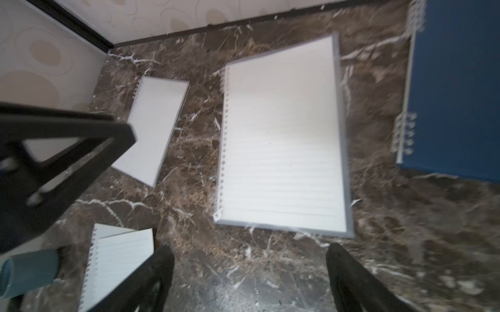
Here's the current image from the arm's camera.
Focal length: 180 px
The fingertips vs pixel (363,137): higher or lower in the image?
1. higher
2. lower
2
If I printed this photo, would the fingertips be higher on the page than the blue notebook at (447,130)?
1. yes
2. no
2
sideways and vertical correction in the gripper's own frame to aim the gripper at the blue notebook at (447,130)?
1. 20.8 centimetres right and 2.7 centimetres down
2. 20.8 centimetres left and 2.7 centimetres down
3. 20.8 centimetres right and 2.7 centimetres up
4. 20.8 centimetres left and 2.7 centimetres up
3
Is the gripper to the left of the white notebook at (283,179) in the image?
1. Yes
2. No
1
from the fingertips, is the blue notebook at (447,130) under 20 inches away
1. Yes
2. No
1
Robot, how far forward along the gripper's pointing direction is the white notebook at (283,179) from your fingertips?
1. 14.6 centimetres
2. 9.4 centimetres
1
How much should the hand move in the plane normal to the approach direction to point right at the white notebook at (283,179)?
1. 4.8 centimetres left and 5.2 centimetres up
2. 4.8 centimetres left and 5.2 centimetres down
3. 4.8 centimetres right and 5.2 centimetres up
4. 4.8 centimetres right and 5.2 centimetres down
4
